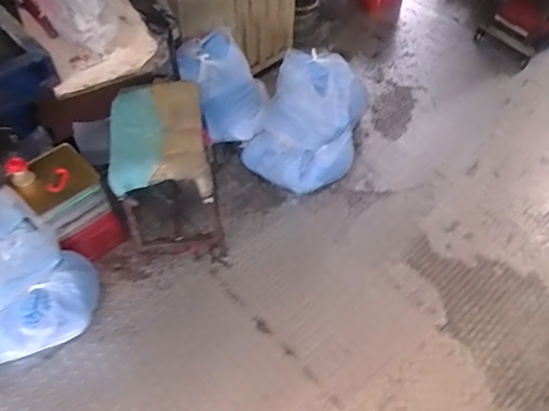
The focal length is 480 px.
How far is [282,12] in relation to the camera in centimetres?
227.0

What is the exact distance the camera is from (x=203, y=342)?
1.653m

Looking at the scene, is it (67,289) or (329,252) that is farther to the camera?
(329,252)

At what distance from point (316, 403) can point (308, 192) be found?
87.5 cm

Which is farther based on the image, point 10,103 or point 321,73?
point 321,73

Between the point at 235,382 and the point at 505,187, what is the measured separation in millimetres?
1418

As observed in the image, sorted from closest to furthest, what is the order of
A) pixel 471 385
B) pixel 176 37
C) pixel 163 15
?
pixel 471 385
pixel 163 15
pixel 176 37

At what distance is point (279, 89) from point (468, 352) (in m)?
1.193

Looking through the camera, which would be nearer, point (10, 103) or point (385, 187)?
point (10, 103)

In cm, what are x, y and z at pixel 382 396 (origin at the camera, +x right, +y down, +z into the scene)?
(34.5, 60.9, 152.9)

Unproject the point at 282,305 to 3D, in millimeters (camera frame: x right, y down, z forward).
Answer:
(29, 362, 1736)

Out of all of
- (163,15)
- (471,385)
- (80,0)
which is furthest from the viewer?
(163,15)

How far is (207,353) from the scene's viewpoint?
1.628 meters

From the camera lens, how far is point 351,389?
152.9cm

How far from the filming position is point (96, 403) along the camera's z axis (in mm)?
1534

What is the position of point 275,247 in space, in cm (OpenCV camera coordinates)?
(0.4, 16.7, 190.5)

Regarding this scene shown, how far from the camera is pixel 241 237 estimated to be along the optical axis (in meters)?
1.908

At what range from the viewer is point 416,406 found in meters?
1.516

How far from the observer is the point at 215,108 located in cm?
199.8

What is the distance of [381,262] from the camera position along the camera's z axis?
1.834m

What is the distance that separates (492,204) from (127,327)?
5.101 ft

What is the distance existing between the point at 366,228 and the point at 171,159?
883 millimetres

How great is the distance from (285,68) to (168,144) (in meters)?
0.692
